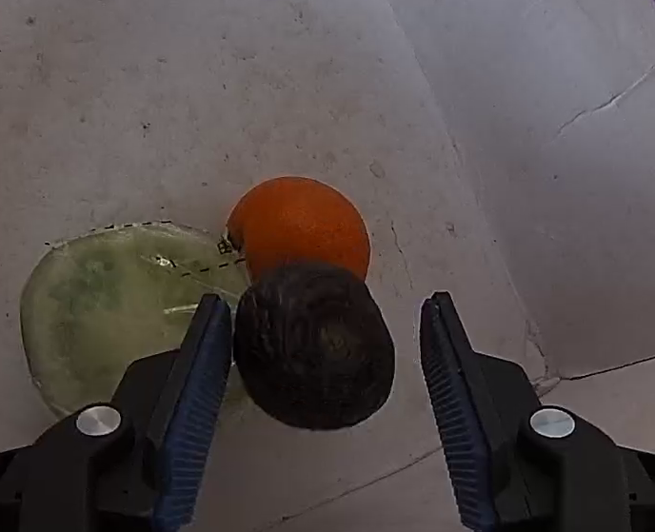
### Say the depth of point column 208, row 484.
7 inches

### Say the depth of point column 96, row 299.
5 inches

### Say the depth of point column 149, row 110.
8 inches

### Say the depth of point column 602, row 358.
8 inches

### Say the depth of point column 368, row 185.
9 inches

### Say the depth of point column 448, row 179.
9 inches

